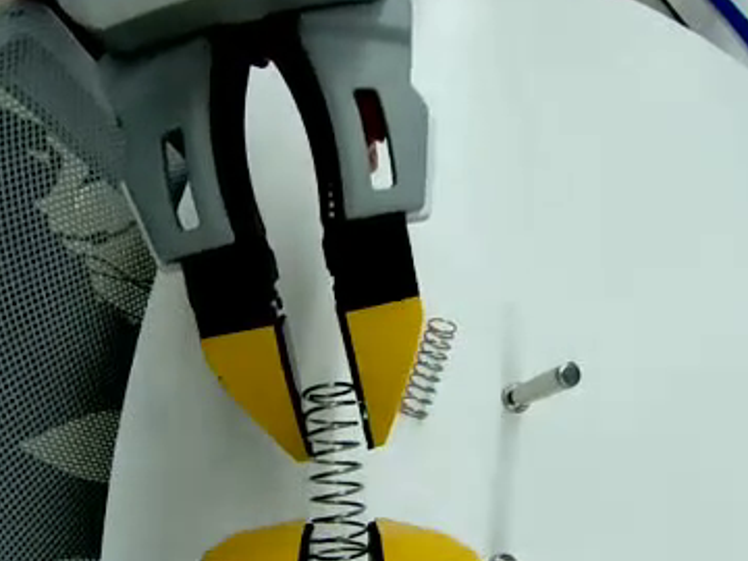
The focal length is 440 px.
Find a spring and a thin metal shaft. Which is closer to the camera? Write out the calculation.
Spring: at (439, 341), depth ≈ 23.0 cm
Thin metal shaft: at (568, 375), depth ≈ 16.6 cm
Depths: 16.6 < 23.0
Closer: thin metal shaft
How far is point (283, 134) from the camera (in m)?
0.277
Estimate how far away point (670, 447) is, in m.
0.212
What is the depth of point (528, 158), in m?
0.282
